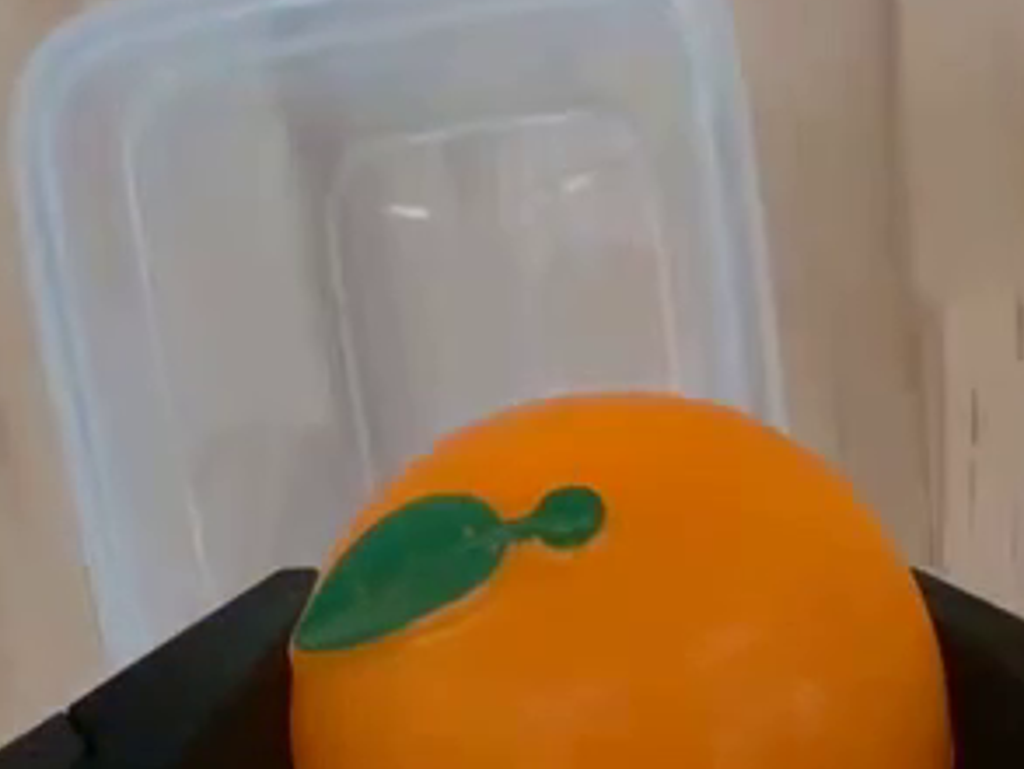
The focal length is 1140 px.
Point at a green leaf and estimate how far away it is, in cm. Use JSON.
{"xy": [421, 557], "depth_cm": 8.4}
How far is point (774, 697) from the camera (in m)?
0.078
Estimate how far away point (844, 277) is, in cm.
24.5
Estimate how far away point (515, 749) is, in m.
0.077
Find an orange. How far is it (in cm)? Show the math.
Location: (623, 732)
Endpoints: (295, 718), (945, 718)
Apparent span = 945 − 295 = 650 px
Real span ≈ 4.8 cm
Depth = focal length × real span / apparent span = 1140 × 4.8 / 650 = 8.4 cm
